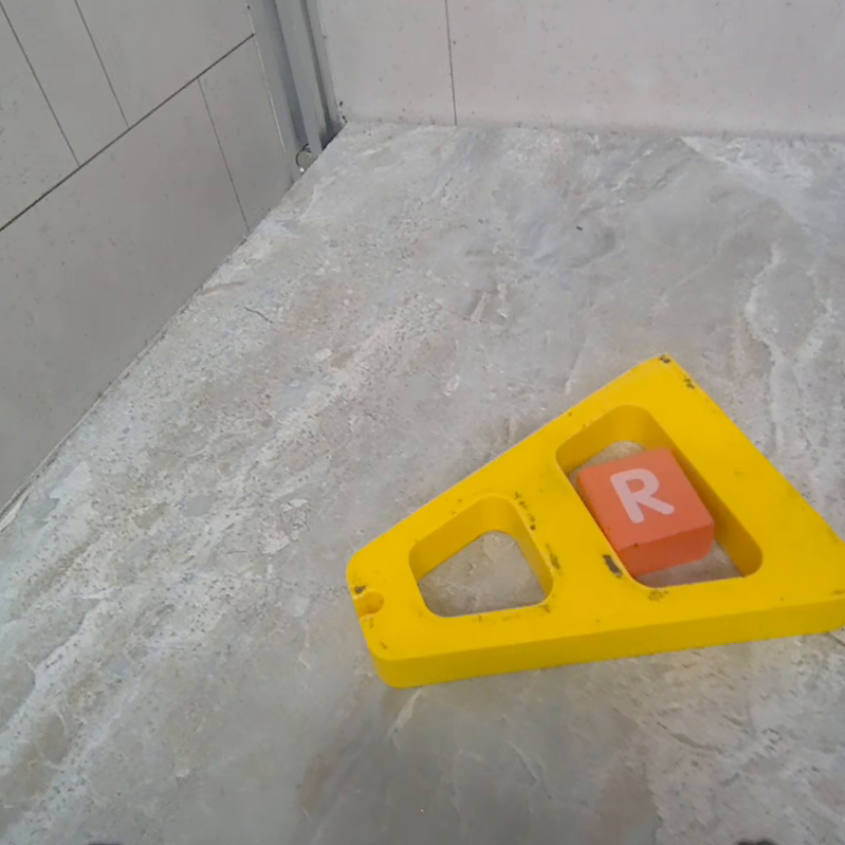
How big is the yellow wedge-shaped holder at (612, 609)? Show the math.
Actual size ≈ 12.0 cm
Edges: (367, 545), (795, 488)
Size in pixels = √((795 - 367)² + (545 - 488)²) = 432 px
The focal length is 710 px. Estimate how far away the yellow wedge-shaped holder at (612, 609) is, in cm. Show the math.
Depth = focal length · actual size / size in pixels = 710 · 12.0 / 432 = 19.7 cm
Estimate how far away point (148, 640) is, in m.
0.21
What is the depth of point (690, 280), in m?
0.28
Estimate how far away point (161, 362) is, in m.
0.31
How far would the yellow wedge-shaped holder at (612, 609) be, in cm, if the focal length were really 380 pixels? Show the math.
Depth = focal length · actual size / size in pixels = 380 · 12.0 / 432 = 10.6 cm
